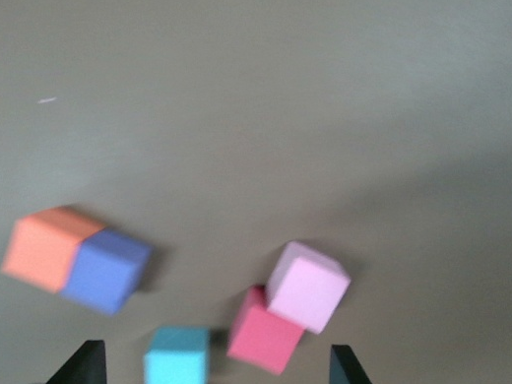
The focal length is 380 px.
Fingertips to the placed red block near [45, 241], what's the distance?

10.9 inches.

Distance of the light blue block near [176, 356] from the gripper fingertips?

9.8 inches.

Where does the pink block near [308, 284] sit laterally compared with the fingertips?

Right 2.9 inches.

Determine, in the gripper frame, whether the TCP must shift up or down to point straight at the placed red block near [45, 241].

Up.

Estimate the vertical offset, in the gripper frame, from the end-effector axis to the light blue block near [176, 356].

Down 3.9 inches.

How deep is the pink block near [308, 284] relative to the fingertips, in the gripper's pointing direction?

8.2 inches.

